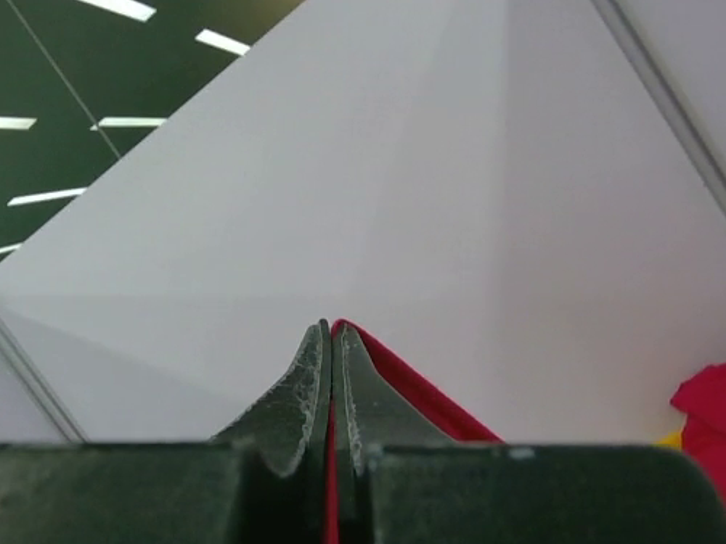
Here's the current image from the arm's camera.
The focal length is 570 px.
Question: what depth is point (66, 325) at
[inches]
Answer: Its depth is about 41.3in.

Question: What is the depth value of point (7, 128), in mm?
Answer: Point (7, 128) sits about 2796mm away.

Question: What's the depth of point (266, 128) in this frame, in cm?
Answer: I'd estimate 89.2cm.

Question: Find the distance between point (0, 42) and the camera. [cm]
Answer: Point (0, 42) sits about 243.8cm away.

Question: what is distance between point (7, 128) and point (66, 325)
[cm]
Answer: approx 230.9cm

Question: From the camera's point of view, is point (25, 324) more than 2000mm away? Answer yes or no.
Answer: no

